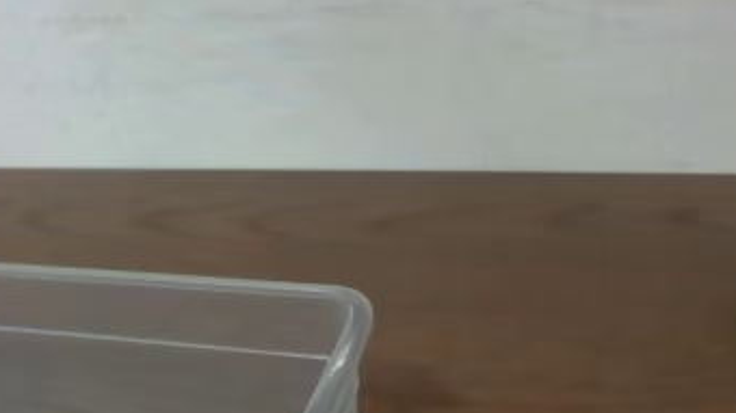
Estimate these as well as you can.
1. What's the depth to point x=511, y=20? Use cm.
Roughly 55.0 cm.
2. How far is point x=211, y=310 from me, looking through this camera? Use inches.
Roughly 11.9 in.
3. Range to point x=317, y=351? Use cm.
Roughly 29.8 cm.
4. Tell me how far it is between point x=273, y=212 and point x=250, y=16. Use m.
Roughly 0.164 m.
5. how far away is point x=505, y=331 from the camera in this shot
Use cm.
Roughly 40.5 cm.
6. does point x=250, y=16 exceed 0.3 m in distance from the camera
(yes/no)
Yes.
